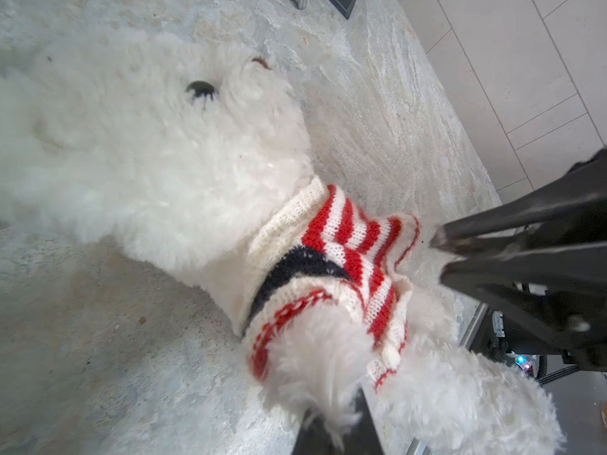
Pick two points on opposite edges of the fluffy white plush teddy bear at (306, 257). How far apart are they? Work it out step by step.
True size ≈ 27.5 cm
Opposite edges: (30, 67), (561, 434)
Apparent size = sqrt((561 - 30)^2 + (434 - 67)^2) = 645 px
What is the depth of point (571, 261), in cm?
10.5
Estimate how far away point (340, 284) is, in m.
0.10
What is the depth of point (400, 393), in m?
0.13
